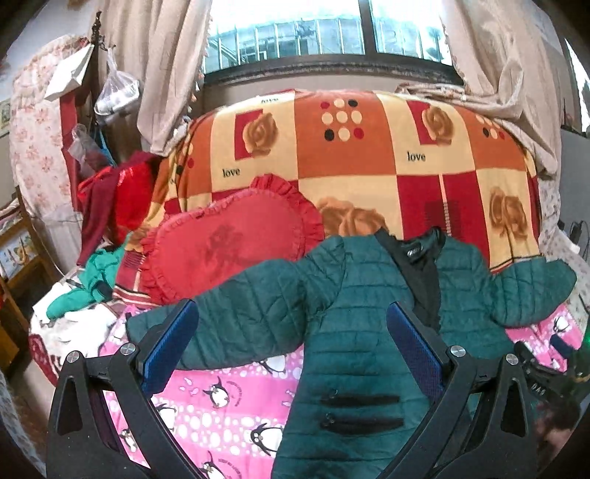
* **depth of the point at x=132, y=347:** 6 centimeters
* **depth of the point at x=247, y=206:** 53 centimeters
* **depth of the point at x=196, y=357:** 33 centimeters
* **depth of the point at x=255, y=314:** 36 centimeters
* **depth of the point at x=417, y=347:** 7 centimeters
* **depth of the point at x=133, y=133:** 77 centimeters
